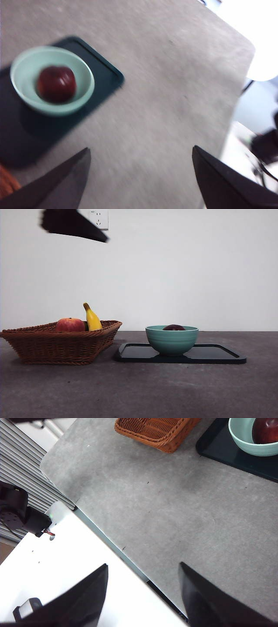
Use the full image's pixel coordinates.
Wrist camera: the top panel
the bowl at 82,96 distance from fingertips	9.9 inches
